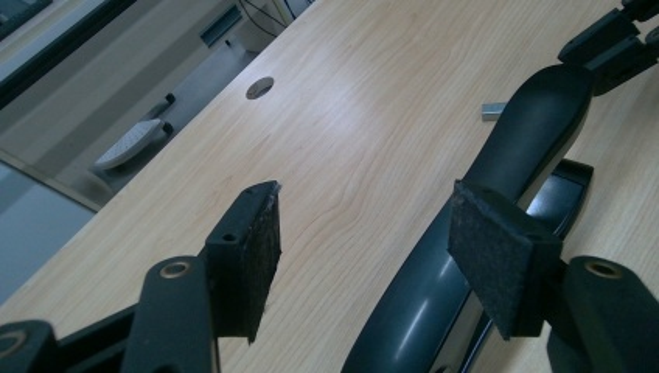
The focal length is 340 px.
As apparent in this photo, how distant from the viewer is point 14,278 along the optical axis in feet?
3.979

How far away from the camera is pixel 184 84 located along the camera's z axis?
2.169 m

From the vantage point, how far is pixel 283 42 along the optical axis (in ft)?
1.880

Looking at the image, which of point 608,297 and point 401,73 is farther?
point 401,73

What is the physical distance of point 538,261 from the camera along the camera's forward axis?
68 mm

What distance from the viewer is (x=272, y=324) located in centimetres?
27.6

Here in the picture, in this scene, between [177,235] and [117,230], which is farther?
[117,230]

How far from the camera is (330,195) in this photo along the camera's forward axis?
33.1 cm

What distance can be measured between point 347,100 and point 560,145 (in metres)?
0.275

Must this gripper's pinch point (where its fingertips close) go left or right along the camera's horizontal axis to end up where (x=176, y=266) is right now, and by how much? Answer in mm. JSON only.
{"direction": "left", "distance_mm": 41}

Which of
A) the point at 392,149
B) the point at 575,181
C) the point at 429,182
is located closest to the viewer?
the point at 575,181

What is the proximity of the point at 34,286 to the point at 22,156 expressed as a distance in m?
0.988

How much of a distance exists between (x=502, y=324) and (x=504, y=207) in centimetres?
2.7

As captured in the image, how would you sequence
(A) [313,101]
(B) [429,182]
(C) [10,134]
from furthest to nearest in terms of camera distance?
(C) [10,134]
(A) [313,101]
(B) [429,182]

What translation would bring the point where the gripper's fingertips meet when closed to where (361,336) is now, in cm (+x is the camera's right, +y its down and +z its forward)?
(0.6, 6.6, 5.1)

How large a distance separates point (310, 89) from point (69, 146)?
4.057ft

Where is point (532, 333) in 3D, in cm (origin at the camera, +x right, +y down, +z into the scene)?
(4.4, 3.2, 7.3)

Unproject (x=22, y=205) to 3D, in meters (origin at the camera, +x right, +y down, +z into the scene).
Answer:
(-1.070, 0.069, 1.164)

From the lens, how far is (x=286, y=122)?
1.420 feet

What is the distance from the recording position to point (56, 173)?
1243mm

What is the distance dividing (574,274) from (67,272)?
55.4 centimetres

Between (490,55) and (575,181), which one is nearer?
(575,181)

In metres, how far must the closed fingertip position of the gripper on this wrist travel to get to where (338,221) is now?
0.197

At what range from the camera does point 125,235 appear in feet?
1.428

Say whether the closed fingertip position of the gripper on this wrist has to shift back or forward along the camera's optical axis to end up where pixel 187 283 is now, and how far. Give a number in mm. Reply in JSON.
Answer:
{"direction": "back", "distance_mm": 51}

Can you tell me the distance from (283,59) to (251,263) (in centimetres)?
51.2

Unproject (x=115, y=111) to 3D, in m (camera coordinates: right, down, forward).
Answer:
(-0.851, -0.297, 1.330)
